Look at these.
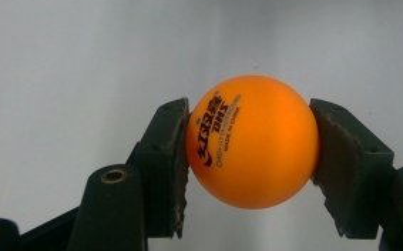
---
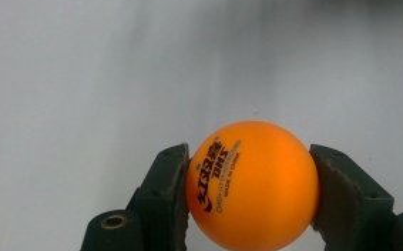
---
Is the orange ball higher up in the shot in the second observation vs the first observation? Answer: No.
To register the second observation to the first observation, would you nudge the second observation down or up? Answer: Up.
